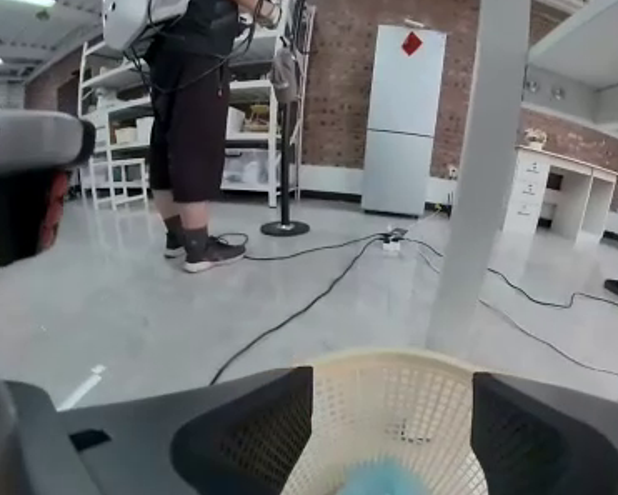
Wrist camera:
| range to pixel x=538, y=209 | 1.54 meters. |
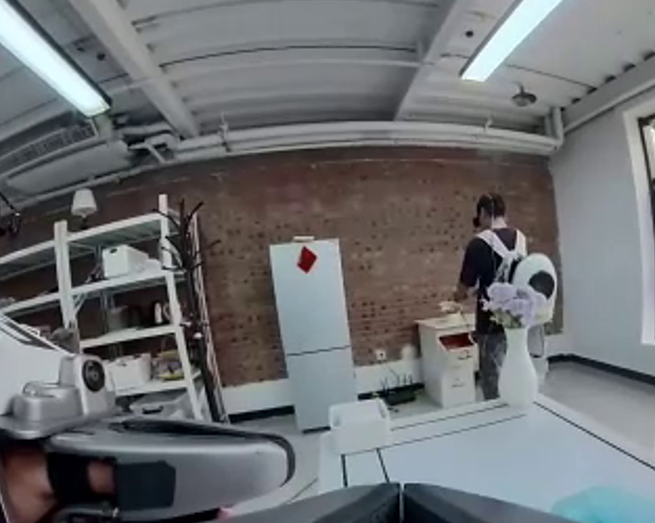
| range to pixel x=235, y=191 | 3.17 meters. |
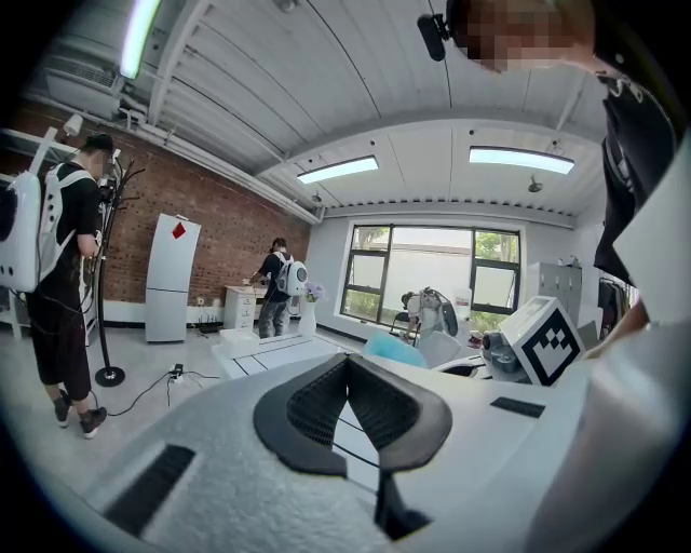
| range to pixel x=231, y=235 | 2.52 meters. |
